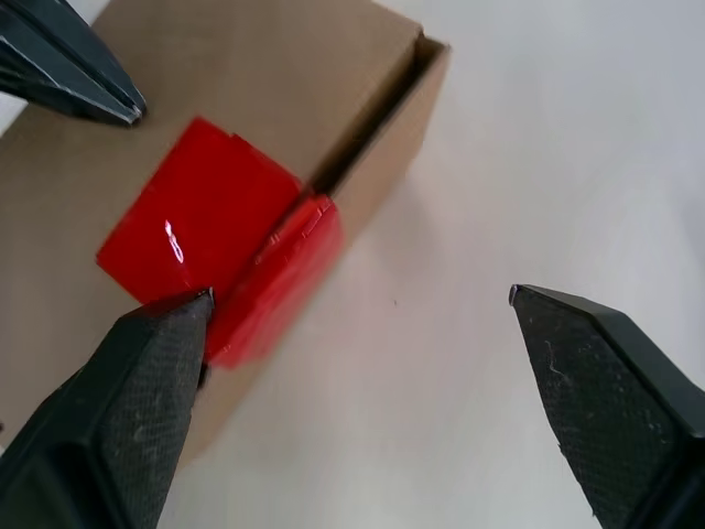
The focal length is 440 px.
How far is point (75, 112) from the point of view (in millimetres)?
117

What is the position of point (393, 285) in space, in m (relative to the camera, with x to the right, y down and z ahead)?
(0.018, 0.008, 0.154)

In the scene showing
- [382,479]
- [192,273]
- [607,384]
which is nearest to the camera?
[607,384]

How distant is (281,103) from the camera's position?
0.111 meters

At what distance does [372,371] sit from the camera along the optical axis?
0.148 metres

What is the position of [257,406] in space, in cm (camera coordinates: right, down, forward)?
(-3.0, 5.0, 15.0)

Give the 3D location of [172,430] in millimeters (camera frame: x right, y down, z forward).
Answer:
(-30, 30, 76)

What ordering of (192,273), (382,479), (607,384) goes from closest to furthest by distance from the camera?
(607,384) → (192,273) → (382,479)

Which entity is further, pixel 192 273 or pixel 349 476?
pixel 349 476

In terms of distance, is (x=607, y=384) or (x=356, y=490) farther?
(x=356, y=490)

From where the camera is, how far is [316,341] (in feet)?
0.507

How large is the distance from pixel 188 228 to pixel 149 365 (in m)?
0.046

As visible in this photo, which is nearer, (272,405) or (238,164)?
(238,164)

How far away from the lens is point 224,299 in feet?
0.336

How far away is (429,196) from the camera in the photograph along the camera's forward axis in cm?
15.9

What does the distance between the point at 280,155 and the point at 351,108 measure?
2.1 centimetres

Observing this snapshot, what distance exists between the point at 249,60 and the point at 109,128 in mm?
43

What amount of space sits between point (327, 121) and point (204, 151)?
32 mm

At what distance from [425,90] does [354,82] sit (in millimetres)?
22

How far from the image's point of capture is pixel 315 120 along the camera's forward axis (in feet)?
0.357

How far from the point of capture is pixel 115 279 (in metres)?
0.107

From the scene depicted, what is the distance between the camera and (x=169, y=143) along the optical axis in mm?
115

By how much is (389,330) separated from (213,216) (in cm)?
7.4
